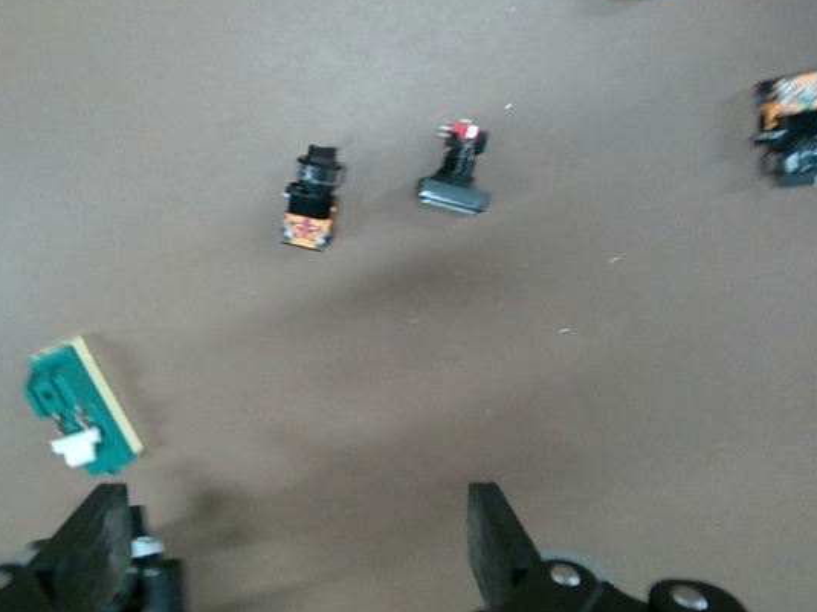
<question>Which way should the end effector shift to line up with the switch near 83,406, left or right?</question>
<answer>Left.</answer>
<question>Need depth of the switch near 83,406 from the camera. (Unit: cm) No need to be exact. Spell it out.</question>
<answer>Fifty centimetres.</answer>
